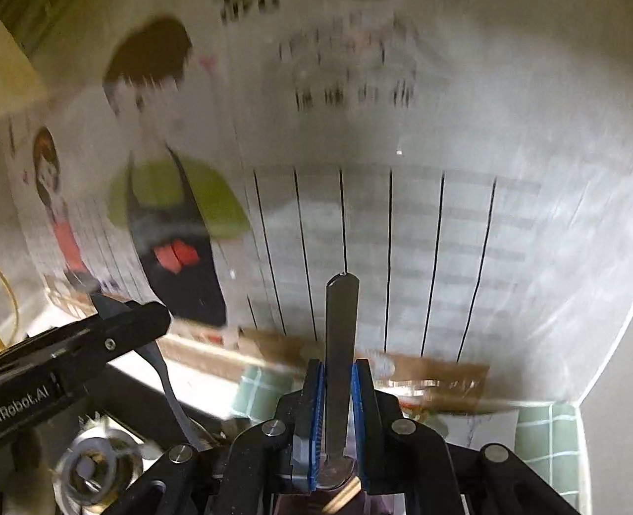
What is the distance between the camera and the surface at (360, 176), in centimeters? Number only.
23.8
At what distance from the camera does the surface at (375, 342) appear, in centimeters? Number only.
31.2
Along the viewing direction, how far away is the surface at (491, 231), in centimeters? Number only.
21.5
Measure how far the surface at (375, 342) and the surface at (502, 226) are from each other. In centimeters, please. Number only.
17.7
